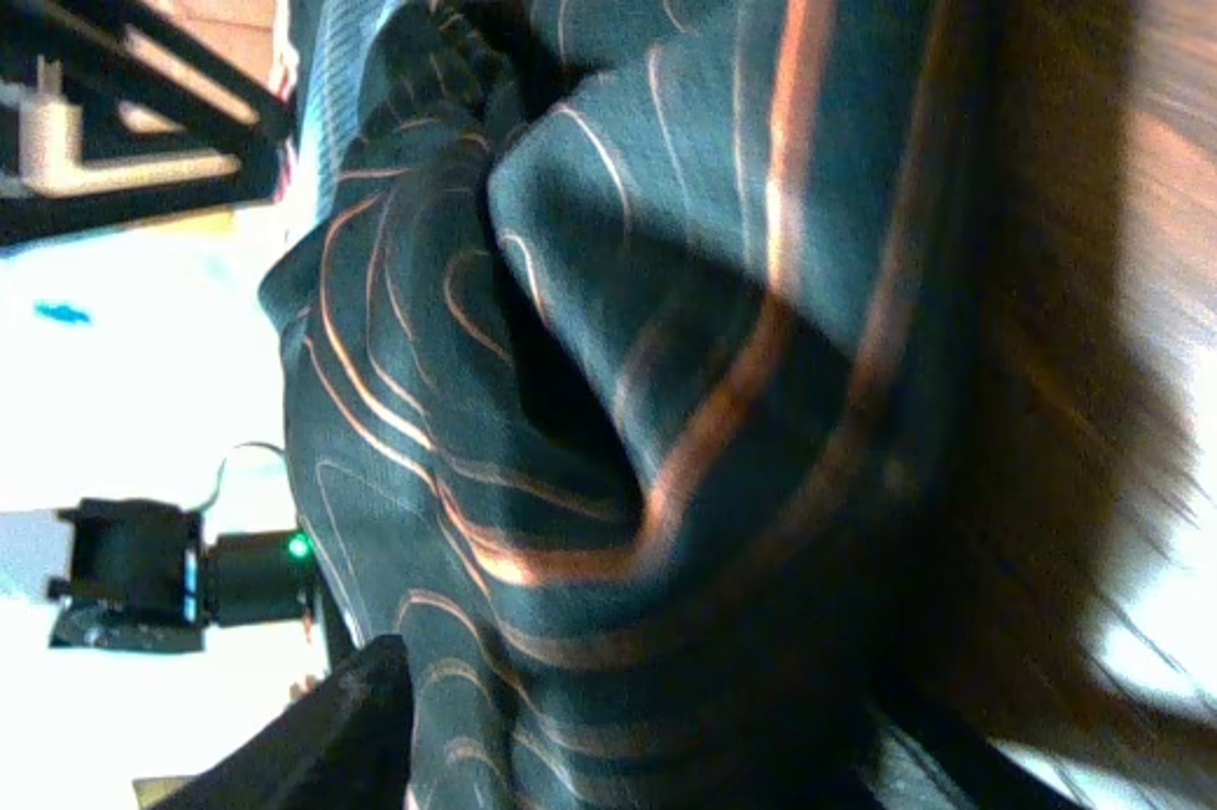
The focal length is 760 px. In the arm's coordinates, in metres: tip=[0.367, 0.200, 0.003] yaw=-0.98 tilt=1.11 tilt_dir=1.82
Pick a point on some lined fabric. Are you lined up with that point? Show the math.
Lined fabric: pixel (615, 295)
Where the gripper would land if it went straight down: (615, 694)
Offset right in the picture ≈ 0.013 m
Offset up in the picture ≈ 0.049 m
Picture right, in the arm's axes = (cos(yaw), sin(yaw)) = (cos(-0.98), sin(-0.98)) = (0.557, -0.830)
Picture up, in the arm's axes = (-sin(yaw), cos(yaw)) = (0.830, 0.557)
Move = offset right × picture right + offset up × picture up = 0.013 × (0.557, -0.830) + 0.049 × (0.830, 0.557) = (0.048, 0.017) m
Target = tip + move = (0.367, 0.200) + (0.048, 0.017) = (0.415, 0.217) m
Distance to move = √(0.048² + 0.017²) = 0.051 m
Lined up (within 0.02 m)? 0.051 ≥ 0.02, so no
